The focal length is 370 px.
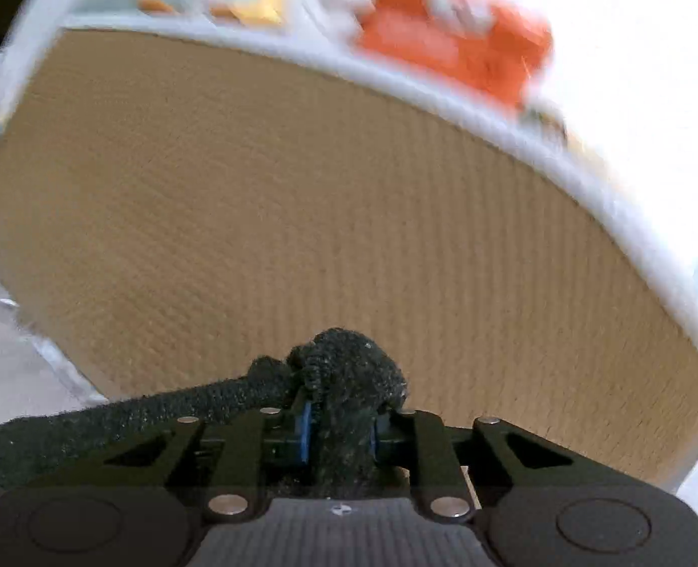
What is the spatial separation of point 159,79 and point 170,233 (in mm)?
175

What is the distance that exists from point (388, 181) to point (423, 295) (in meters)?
0.098

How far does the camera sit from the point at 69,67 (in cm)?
34.7

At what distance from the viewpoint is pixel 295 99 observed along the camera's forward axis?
312 millimetres

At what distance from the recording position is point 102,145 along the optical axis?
0.346 m

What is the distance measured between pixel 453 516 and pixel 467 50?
14.68 inches

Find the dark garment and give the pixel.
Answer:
[343,369]

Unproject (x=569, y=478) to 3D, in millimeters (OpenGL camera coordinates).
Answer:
(47, -40, -62)

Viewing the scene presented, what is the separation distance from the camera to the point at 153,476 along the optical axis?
6.2 centimetres

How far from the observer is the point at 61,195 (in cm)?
35.8

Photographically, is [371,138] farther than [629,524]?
Yes

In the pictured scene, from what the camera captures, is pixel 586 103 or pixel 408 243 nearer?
pixel 408 243

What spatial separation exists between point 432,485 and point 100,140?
0.460 m

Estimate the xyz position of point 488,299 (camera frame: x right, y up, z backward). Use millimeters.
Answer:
(116, -12, -303)

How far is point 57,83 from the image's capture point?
351 millimetres

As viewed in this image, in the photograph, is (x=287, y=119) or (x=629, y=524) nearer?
(x=629, y=524)

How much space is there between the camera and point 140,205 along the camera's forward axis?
345 mm

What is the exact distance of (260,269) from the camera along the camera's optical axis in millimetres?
332
